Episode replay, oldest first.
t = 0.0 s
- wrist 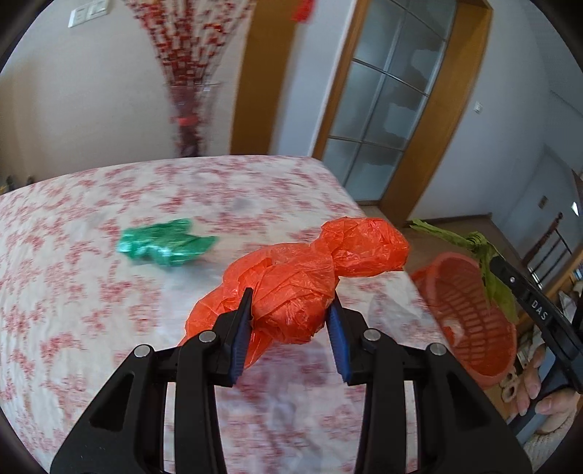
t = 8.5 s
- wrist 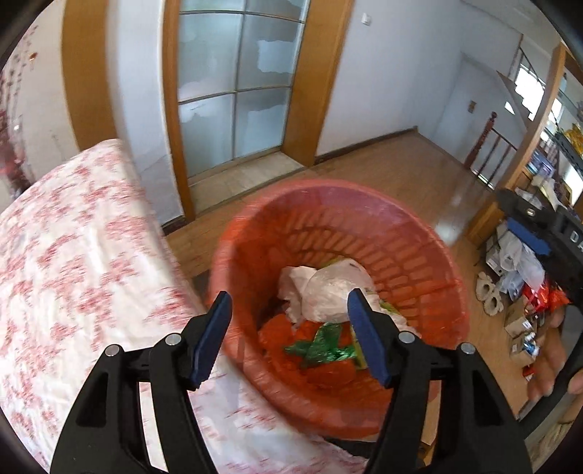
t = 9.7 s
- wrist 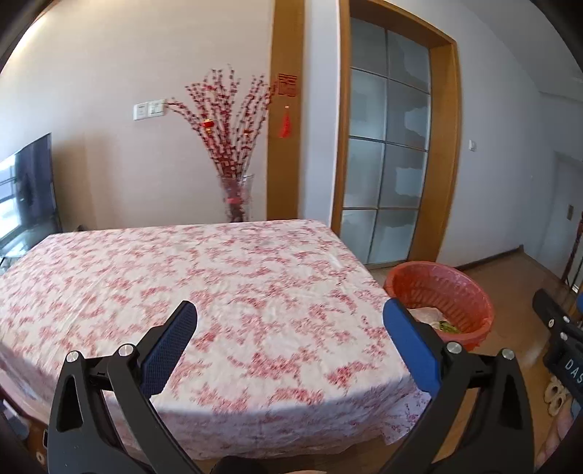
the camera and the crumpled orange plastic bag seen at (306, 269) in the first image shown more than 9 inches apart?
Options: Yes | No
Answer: No
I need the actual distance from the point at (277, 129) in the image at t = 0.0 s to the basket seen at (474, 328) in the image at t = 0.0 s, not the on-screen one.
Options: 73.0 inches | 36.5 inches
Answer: 36.5 inches
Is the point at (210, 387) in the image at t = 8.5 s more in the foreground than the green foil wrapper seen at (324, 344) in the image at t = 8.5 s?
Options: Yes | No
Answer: Yes
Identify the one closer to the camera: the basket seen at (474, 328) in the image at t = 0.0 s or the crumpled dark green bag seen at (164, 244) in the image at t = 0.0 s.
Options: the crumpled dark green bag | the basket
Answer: the crumpled dark green bag
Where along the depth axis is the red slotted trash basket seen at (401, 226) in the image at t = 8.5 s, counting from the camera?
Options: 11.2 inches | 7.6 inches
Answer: 11.2 inches
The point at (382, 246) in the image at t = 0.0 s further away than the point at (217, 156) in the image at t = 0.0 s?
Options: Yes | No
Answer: No
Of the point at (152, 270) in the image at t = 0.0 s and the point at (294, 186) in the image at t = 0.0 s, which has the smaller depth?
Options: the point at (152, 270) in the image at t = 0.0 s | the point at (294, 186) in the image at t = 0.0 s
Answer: the point at (152, 270) in the image at t = 0.0 s
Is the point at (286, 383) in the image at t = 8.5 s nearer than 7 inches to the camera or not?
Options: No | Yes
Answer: Yes
